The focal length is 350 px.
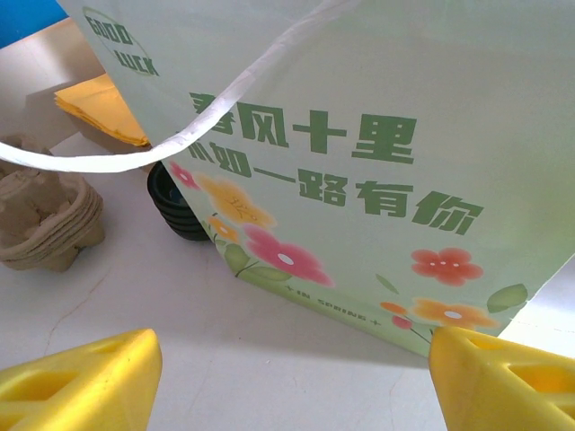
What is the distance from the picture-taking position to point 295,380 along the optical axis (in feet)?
0.89

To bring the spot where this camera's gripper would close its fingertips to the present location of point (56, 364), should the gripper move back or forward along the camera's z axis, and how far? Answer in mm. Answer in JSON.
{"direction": "back", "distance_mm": 21}

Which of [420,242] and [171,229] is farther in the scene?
[171,229]

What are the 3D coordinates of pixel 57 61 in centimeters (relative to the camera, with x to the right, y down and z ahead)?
(-33.6, -22.3, 50.8)

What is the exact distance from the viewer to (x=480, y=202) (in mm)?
116

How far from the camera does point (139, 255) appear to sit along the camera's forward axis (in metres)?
0.37

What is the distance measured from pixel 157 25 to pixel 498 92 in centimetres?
11.8

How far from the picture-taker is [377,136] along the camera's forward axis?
0.381 feet

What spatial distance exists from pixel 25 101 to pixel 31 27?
99 millimetres

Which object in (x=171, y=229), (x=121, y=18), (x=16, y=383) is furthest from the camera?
(x=171, y=229)

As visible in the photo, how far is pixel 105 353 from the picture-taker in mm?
78

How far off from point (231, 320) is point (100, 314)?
0.13 m

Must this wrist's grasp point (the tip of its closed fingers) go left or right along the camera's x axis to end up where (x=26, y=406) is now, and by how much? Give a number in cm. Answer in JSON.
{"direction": "left", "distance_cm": 4.5}

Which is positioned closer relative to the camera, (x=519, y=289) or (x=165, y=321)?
(x=519, y=289)

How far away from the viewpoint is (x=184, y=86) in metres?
0.15

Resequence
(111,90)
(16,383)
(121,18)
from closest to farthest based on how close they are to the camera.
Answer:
(16,383) → (121,18) → (111,90)

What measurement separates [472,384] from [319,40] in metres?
0.10

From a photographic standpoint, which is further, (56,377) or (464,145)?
(464,145)

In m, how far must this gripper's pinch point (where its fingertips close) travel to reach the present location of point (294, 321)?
0.21

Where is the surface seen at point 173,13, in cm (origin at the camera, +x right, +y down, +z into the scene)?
(-4.0, -7.0, 12.2)

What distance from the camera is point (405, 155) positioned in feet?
0.38

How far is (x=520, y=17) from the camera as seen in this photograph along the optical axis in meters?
0.08

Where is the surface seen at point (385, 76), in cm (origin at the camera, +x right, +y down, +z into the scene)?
(2.8, -3.9, 9.9)

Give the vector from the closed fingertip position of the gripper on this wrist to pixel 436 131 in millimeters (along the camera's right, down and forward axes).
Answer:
(43, -60, 11)

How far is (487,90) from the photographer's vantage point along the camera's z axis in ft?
0.29

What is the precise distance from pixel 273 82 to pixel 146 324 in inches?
10.86

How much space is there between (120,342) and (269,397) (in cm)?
21.6
